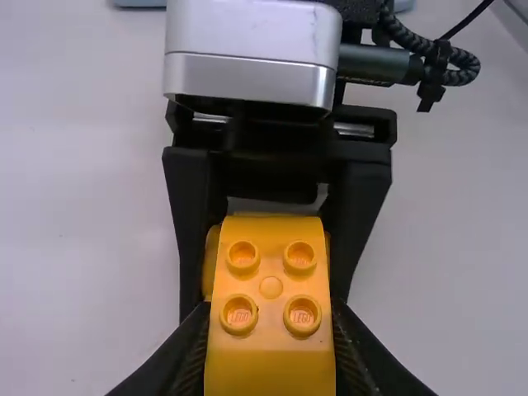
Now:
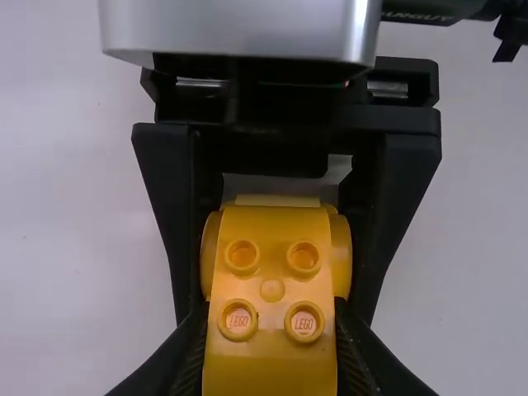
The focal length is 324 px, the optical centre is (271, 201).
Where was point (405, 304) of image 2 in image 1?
[384, 300]
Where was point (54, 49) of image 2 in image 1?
[97, 92]
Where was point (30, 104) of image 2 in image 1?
[77, 135]
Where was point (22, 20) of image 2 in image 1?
[73, 70]
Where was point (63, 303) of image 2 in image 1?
[98, 291]
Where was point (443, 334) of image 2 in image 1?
[415, 324]
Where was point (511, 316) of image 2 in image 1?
[473, 311]
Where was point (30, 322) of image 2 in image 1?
[70, 305]
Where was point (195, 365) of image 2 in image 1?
on the gripper
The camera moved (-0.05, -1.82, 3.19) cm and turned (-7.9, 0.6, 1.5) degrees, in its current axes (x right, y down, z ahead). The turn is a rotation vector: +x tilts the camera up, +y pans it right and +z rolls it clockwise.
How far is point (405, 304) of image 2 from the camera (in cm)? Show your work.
Match in image 1: (384, 300)
Lens distortion: small
Without the rotation = (384, 300) rotated by (7.9, -0.6, -1.5) degrees = (379, 250)
Shift in y = 250 − 304 = -54 px
Pixels from centre = 250 − 201 = 49 px
Depth = (focal length × move down − pixels from centre × move ahead) ÷ shift = (324 × (-1.82) − 49 × 3.19) ÷ (-54) = (-589.68 − 156.31) ÷ (-54) = -745.99 ÷ (-54) = 13.8 cm
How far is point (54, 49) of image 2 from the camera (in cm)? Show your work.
Match in image 1: (97, 92)
Lens distortion: small
Without the rotation = (97, 92) rotated by (7.9, -0.6, -1.5) degrees = (79, 44)
Shift in x = 79 − 54 = 25 px
Pixels from centre = 79 − 271 = -192 px
Depth = (focal length × move right − pixels from centre × move ahead) ÷ shift = (324 × (-0.05) − (-192) × 3.19) ÷ 25 = (-16.2 − (-612.48)) ÷ 25 = 596.28 ÷ 25 = 23.9 cm
